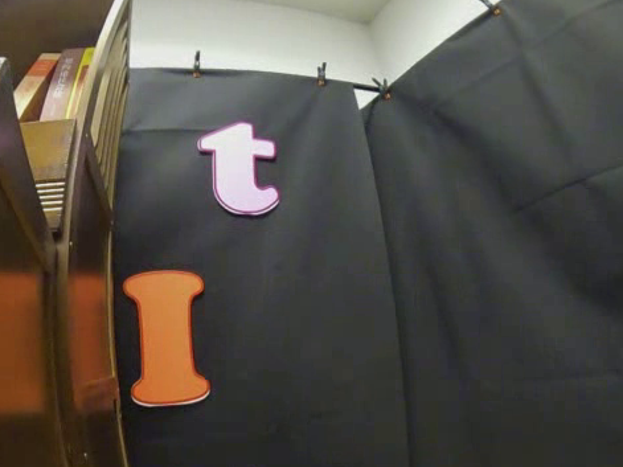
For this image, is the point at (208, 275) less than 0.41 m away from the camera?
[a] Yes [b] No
b
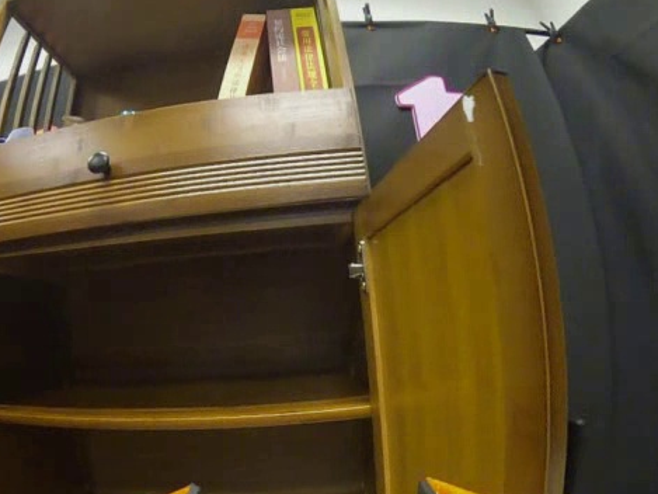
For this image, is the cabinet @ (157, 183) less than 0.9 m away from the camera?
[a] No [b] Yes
b
